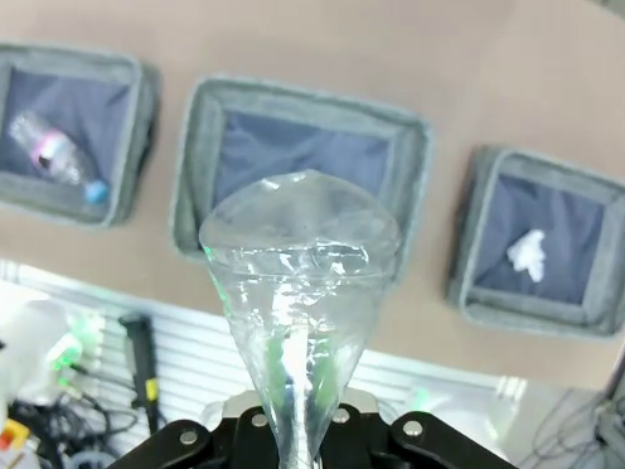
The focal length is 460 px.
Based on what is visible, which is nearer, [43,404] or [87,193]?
[87,193]

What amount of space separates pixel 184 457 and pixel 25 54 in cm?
66.8

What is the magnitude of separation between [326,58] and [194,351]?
1.783 ft

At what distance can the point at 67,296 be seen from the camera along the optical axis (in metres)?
0.768

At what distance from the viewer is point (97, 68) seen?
55.5cm

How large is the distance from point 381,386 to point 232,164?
0.488m

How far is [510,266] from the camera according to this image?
62.1cm

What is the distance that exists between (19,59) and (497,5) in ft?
2.275

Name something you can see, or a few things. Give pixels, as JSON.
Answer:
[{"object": "clear plastic cup", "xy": [299, 256]}]

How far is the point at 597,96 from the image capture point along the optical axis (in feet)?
1.932

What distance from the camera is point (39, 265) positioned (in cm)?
61.8

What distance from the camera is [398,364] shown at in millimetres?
800

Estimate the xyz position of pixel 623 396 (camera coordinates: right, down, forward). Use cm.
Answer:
(132.6, 66.1, 155.0)

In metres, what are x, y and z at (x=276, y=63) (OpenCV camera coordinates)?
(-0.044, -0.224, 0.577)

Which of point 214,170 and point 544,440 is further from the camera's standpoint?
point 544,440

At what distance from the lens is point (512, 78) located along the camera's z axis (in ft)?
1.917

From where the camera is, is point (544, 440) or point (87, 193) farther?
point (544, 440)

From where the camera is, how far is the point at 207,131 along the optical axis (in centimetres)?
57.1
